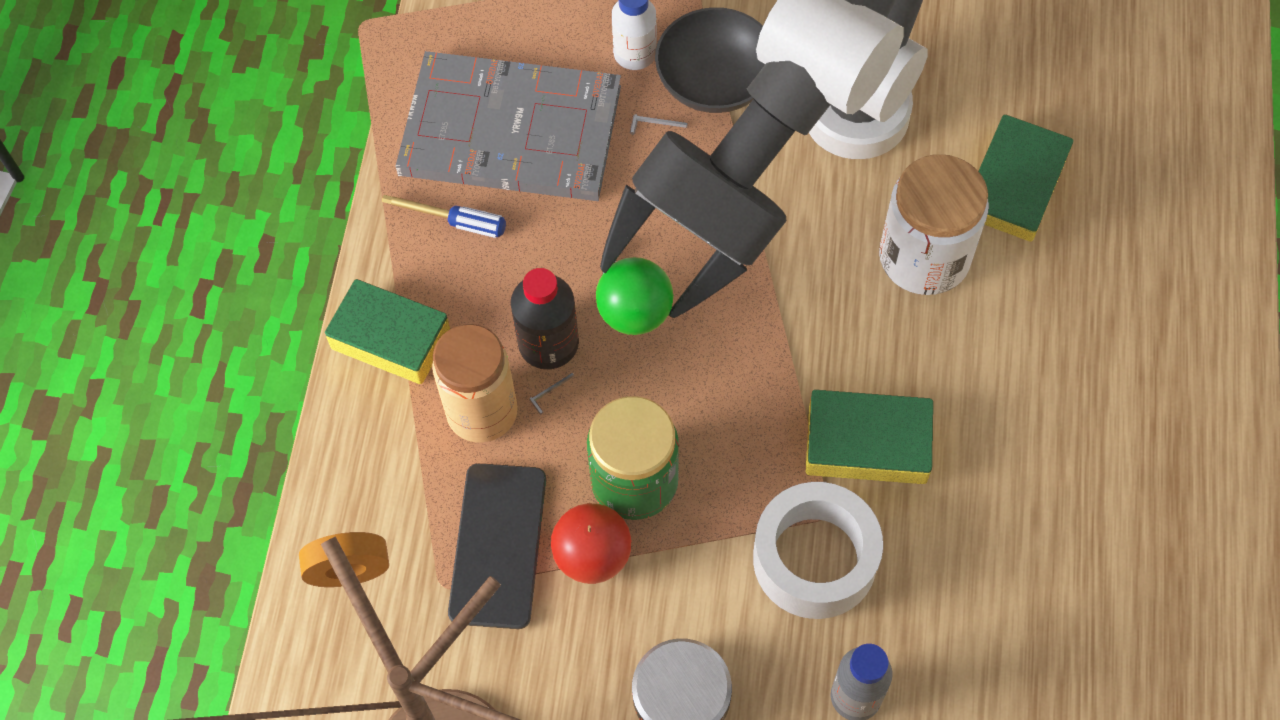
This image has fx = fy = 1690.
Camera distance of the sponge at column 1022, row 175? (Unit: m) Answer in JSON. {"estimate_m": 1.66}
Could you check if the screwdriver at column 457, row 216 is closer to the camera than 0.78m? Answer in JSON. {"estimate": false}
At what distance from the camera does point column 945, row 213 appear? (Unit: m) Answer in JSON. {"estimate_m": 1.53}
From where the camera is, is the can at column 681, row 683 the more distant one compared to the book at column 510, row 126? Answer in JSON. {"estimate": false}
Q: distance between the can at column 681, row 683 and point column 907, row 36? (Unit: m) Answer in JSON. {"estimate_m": 0.64}
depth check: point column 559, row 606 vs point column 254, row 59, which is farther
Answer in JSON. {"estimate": "point column 254, row 59"}
